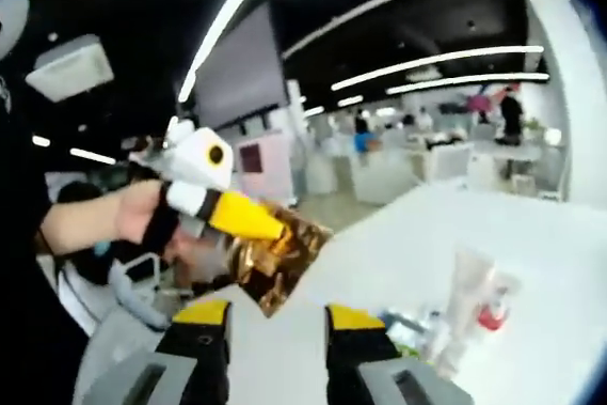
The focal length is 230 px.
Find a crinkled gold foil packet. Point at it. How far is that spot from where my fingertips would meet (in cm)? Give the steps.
Where the fingertips would meet: pixel (298, 292), depth: about 12.8 cm
Crinkled gold foil packet: pixel (269, 268), depth: about 13.2 cm
Forward = object depth - fingertip depth = 13.2 - 12.8 = 0.4 cm
Right of the fingertips: about -1.7 cm
Down from the fingertips: about -1.4 cm
Straight-line distance = sqrt(forward^2 + right^2 + down^2) = sqrt(0.4^2 + (-1.7)^2 + (-1.4)^2) = 2.2 cm
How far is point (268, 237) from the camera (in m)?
0.142
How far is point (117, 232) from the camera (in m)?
0.212
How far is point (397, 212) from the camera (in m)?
0.797
